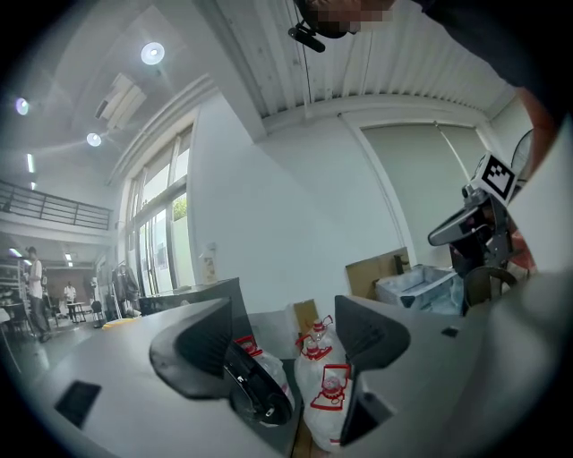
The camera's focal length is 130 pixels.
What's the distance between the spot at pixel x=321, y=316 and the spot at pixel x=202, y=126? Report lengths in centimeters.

Roughly 348.1cm.

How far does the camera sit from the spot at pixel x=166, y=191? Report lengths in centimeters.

Somewhere near 225.4cm.

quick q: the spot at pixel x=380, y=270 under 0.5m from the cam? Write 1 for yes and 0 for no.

0

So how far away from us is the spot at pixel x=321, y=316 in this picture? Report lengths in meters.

Somewhere near 1.133m.

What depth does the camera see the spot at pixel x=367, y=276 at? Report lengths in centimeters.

Looks like 106.5cm.

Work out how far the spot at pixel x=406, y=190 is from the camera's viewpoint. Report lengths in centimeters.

The spot at pixel x=406, y=190 sits about 115.6cm away.

